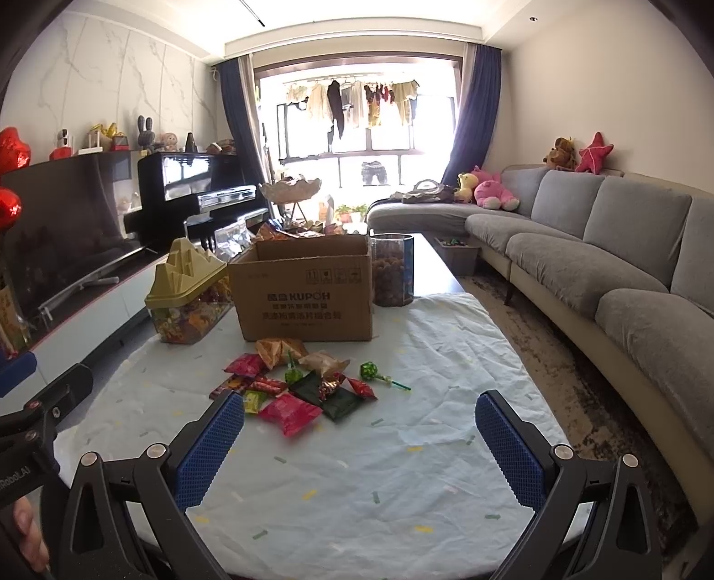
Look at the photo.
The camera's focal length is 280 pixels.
Q1. Which is closer to the camera if you compare the pale blue tablecloth near (379, 472) and the gold mountain-shaped lid near (187, 294)? Reply in plain English.
A1. The pale blue tablecloth sits closer.

Q2. distance camera the open cardboard box near (306, 294)
Give it in centimeters. Reply in plain English.
A2. Approximately 43cm.

Q3. Could you estimate how far the spot at pixel (391, 422) is from the camera? Give it in centimeters. Reply in plain English.
A3. Estimated at 30cm.

Q4. The spot at pixel (284, 126): less than 710cm from camera? Write 1 for yes and 0 for no.
A4. 1

Q5. Camera-to-spot at pixel (317, 109) range? Give it in centimeters. Reply in plain English.
A5. Maybe 301cm.

